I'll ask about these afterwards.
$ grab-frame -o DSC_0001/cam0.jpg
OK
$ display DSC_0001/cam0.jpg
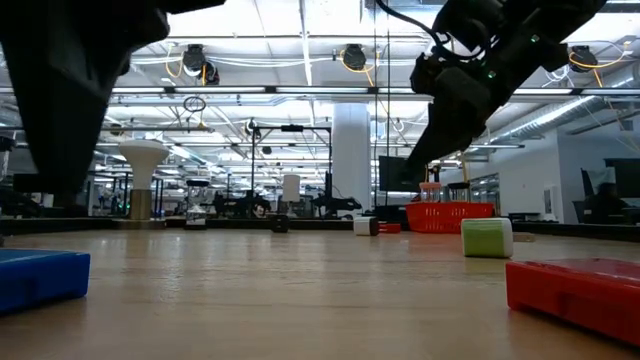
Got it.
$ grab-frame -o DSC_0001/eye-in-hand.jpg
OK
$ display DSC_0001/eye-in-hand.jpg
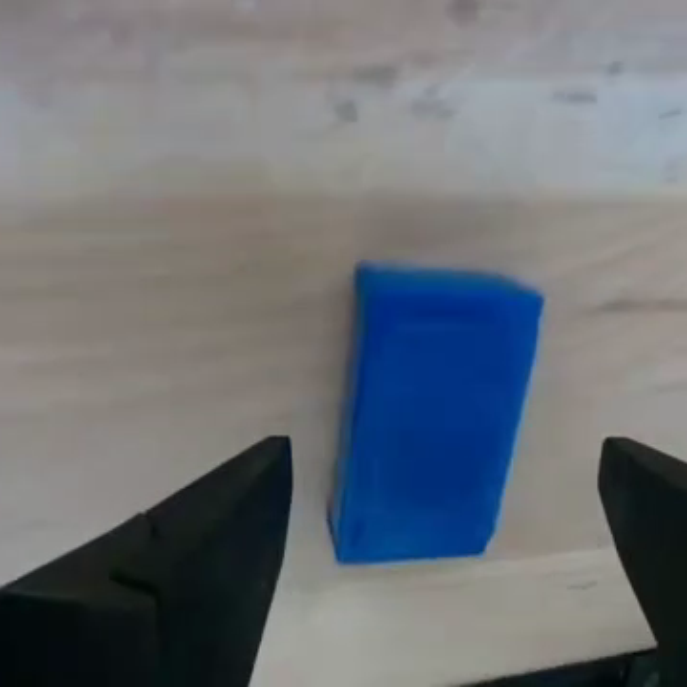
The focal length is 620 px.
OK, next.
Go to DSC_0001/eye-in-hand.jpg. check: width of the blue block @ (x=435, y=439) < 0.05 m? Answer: yes
